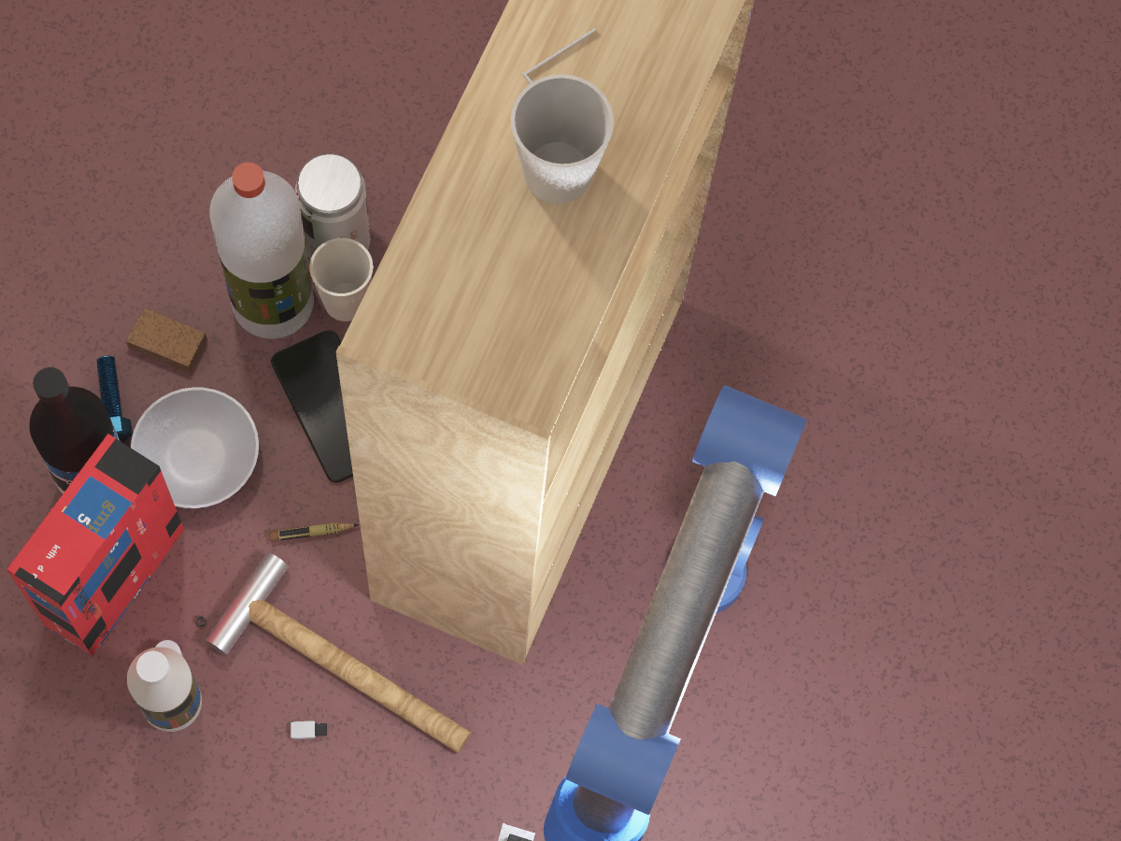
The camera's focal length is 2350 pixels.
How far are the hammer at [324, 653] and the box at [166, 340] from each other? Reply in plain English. Somewhere around 0.38m.
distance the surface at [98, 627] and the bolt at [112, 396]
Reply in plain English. It's about 0.25m.
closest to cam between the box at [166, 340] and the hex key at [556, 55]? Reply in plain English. Closer: the hex key
